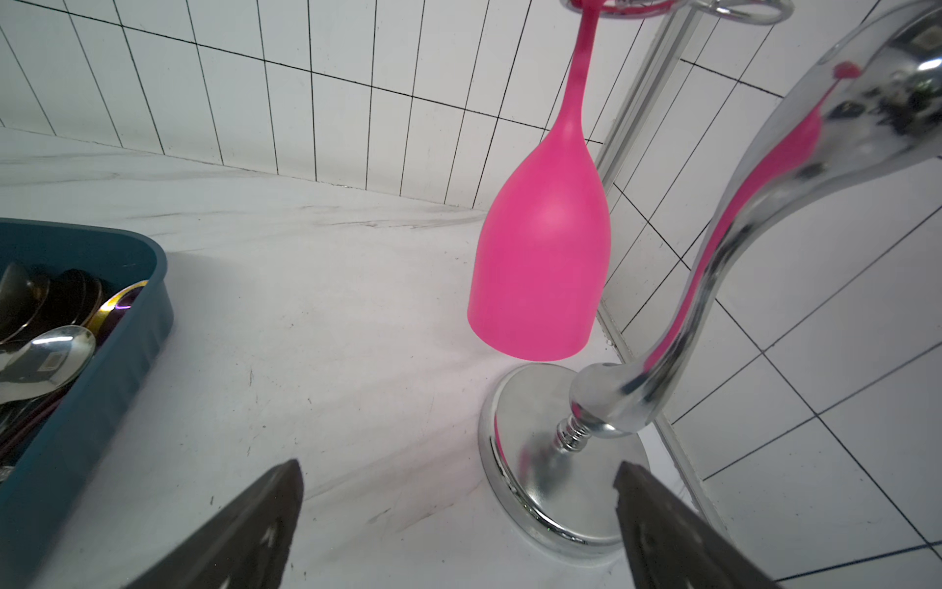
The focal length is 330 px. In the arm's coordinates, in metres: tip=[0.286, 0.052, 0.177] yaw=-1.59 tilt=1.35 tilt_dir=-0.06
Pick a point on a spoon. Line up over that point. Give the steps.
Spoon: at (544, 244)
Where the gripper would land: below the image
Offset right in the image: about 0.041 m
Offset up in the image: about 0.107 m
Image right, in the arm's axes = (cos(yaw), sin(yaw)) = (cos(-1.59), sin(-1.59)) = (-0.019, -1.000)
Image up, in the arm's axes = (-sin(yaw), cos(yaw)) = (1.000, -0.019)
Move = offset right * image right + offset up * image up = 0.041 * (-0.019, -1.000) + 0.107 * (1.000, -0.019) = (0.106, -0.043) m
New position = tip + move = (0.286, 0.052) + (0.106, -0.043) = (0.392, 0.009) m
Distance to move = sqrt(0.106^2 + (-0.043)^2) = 0.114 m
Lined up before the move (within 0.02 m)? 0.114 >= 0.02, so no
